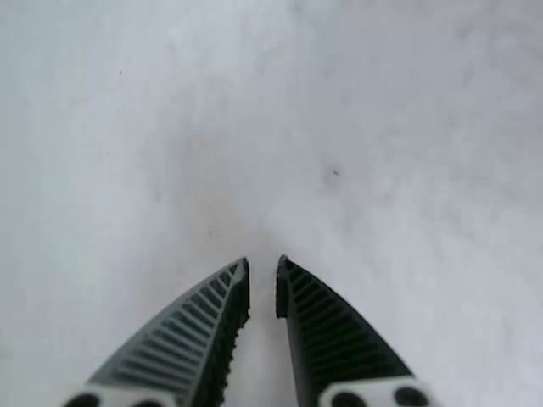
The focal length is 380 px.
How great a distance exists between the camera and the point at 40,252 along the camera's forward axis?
203mm

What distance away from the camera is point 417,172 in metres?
0.12

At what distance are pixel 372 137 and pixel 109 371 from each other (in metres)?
0.10

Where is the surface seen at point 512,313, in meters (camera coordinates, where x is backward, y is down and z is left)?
(-0.108, 0.030, -0.068)

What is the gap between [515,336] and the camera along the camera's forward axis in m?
0.11

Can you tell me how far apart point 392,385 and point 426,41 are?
0.10 m

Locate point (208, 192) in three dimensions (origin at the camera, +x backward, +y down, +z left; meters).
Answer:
(-0.158, -0.005, 0.026)

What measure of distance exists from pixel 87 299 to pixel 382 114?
15.7 cm

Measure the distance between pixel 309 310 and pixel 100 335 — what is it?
12.2 centimetres

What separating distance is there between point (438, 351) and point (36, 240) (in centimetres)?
19.9

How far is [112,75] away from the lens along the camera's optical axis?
0.19m

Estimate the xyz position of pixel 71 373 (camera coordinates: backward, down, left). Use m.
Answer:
(-0.187, 0.082, 0.097)

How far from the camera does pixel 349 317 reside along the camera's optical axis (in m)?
0.10

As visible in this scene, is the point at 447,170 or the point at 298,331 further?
the point at 447,170

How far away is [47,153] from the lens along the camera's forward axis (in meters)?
0.21

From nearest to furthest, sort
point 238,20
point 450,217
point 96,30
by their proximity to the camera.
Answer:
point 450,217
point 238,20
point 96,30

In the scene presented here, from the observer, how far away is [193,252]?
0.523ft

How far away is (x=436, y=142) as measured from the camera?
0.12m

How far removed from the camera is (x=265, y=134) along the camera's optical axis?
0.485ft

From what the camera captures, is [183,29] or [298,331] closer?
[298,331]

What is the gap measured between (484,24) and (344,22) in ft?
0.15

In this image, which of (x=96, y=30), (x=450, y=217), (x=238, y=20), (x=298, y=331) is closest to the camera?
(x=298, y=331)

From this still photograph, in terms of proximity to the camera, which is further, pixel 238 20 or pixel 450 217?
pixel 238 20
